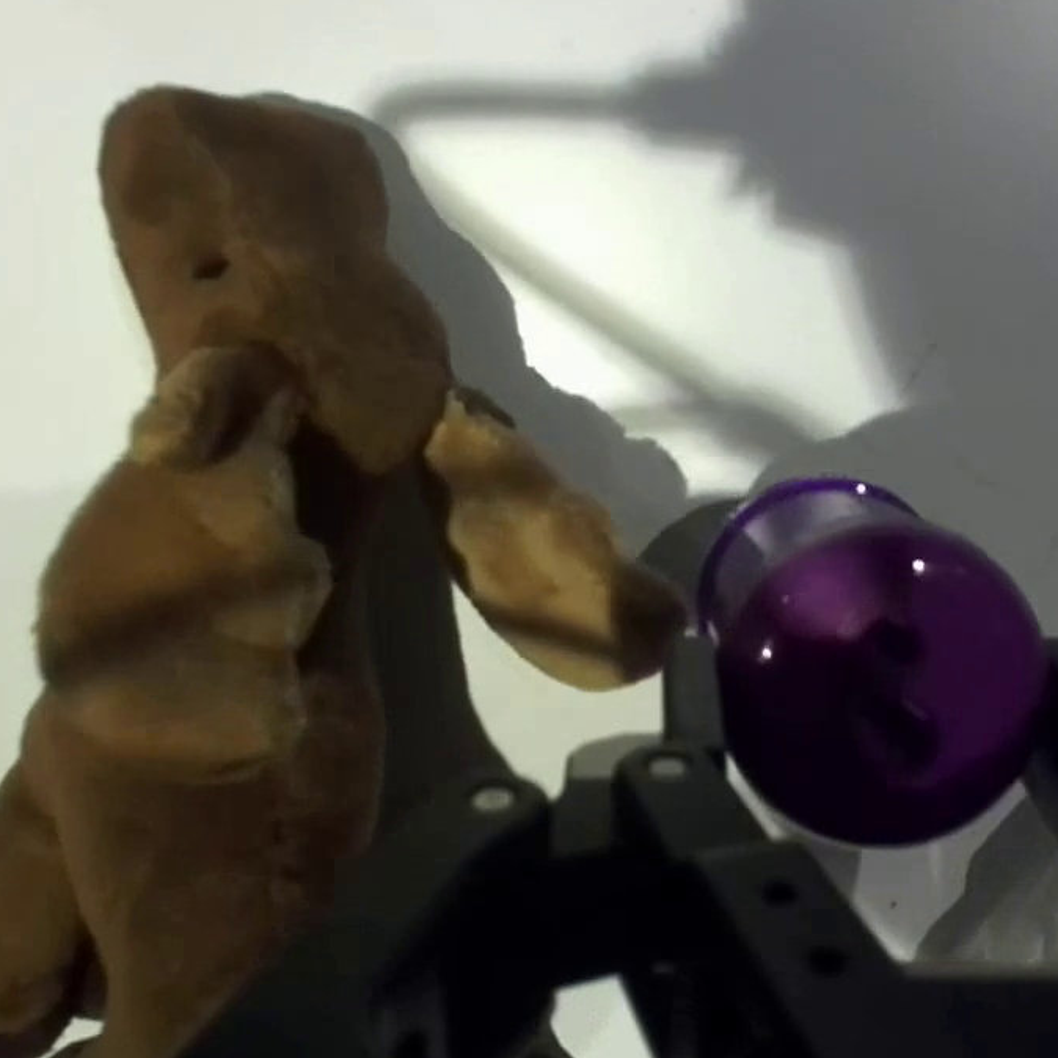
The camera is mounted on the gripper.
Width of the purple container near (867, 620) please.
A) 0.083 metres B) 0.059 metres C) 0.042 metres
C
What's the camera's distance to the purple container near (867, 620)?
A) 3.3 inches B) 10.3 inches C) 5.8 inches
C
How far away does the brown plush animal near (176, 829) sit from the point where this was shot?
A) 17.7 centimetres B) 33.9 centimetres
A
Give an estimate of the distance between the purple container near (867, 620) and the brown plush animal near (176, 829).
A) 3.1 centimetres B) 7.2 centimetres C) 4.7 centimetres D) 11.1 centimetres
D
